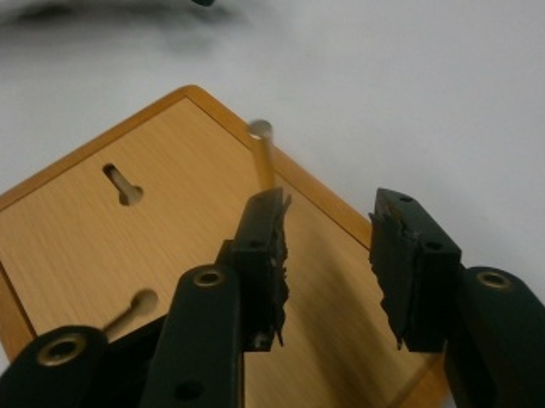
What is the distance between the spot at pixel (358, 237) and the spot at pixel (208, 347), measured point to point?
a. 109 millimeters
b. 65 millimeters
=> a
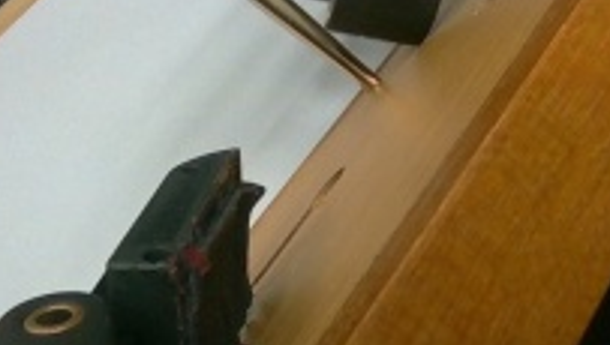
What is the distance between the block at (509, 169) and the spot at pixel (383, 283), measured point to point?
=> 18 millimeters
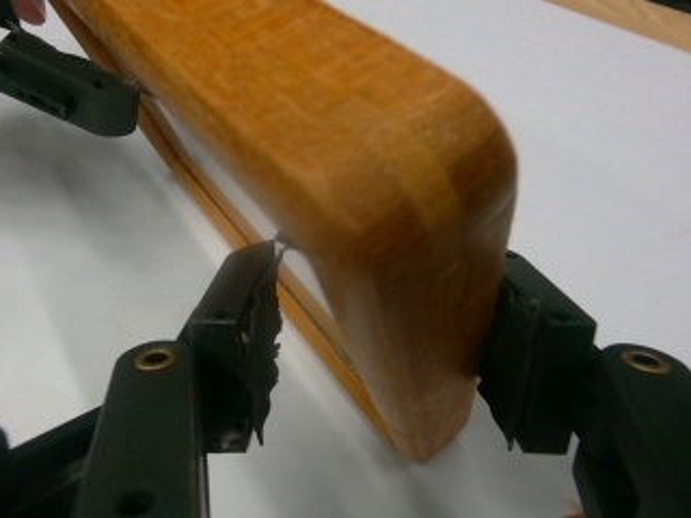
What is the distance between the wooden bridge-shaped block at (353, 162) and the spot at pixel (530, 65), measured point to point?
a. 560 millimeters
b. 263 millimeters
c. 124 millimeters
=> b
